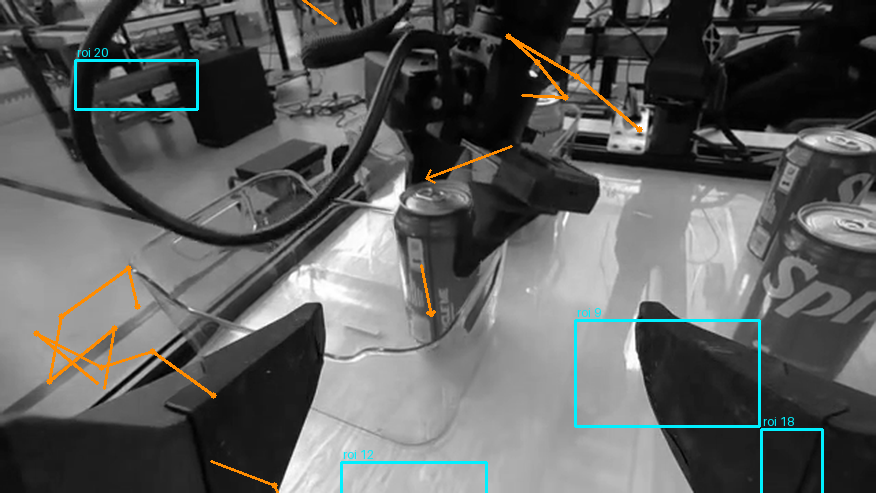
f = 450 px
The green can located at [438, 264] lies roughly 18.1 cm from the fingertips.
